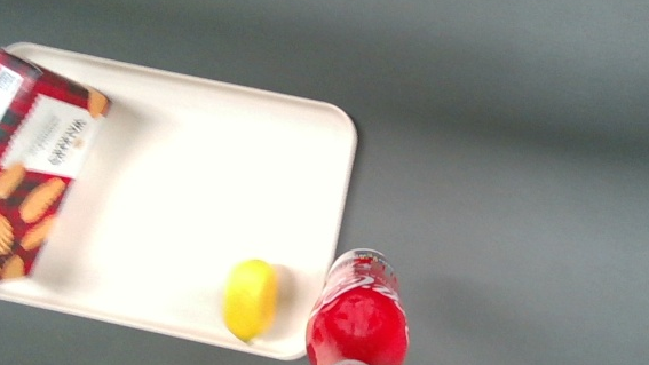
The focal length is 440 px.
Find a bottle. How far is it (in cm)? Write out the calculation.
Location: (354, 322)
Edges: (307, 355), (405, 355)
Size in pixels = 405 - 307 = 98 px
Actual size ≈ 4.2 cm
Depth = focal length × actual size / size in pixels = 440 × 4.2 / 98 = 18.9 cm
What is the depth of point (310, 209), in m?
0.463
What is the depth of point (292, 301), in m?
0.468
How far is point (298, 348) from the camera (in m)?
0.470
